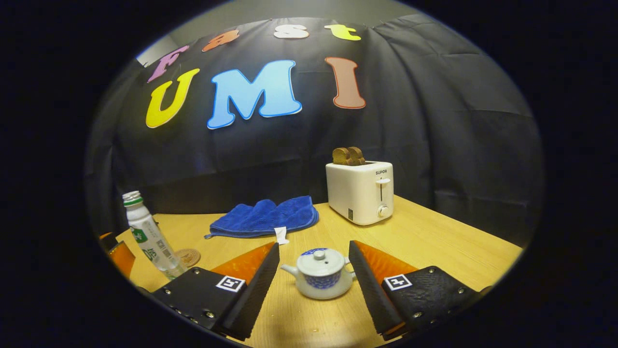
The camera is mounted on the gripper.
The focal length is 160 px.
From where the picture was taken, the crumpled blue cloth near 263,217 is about 37.7 centimeters away.
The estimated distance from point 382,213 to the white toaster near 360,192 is 8.3 centimeters.
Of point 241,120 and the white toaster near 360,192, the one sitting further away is point 241,120.
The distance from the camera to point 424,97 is 41.9 centimeters.
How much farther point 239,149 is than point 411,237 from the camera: 24.5 centimeters.
